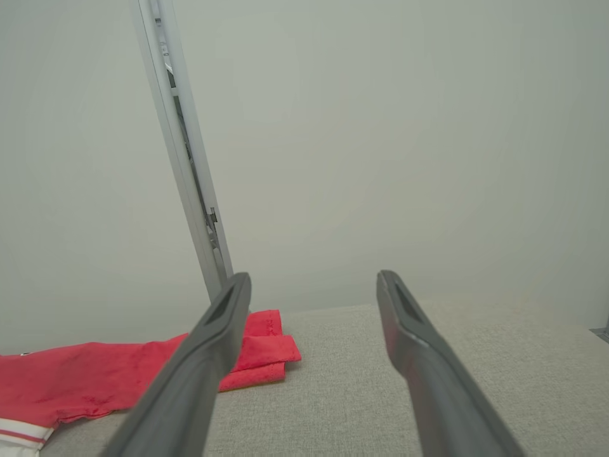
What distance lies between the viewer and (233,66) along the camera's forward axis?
2.107 feet

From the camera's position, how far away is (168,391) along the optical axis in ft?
0.199

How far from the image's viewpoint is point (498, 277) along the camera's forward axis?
2.365 ft

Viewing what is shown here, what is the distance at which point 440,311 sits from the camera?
0.427m

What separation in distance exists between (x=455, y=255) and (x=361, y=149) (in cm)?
32.5

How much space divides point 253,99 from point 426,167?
1.261 feet

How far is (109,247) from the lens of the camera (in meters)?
0.738

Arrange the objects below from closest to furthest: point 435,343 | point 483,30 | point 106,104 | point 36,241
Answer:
point 435,343
point 483,30
point 106,104
point 36,241

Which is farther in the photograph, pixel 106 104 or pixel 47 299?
pixel 47 299

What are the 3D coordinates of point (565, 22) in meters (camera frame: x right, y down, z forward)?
(0.488, -0.387, 0.582)

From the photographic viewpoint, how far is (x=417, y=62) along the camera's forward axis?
2.032 feet

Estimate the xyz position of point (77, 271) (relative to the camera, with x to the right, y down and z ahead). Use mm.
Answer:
(-553, 106, 755)

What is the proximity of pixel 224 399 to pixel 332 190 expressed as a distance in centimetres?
48.8

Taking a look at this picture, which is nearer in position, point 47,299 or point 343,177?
point 343,177

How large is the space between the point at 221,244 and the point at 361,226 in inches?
12.97

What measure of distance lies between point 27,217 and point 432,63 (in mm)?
942

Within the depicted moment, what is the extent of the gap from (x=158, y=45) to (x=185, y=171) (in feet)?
0.799

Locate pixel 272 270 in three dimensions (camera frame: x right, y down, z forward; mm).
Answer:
(-78, 101, 752)

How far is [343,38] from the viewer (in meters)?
0.618

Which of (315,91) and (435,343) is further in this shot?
(315,91)

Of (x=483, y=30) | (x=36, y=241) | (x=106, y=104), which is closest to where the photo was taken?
(x=483, y=30)

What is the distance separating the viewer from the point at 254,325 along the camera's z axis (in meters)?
0.385

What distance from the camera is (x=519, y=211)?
679 millimetres
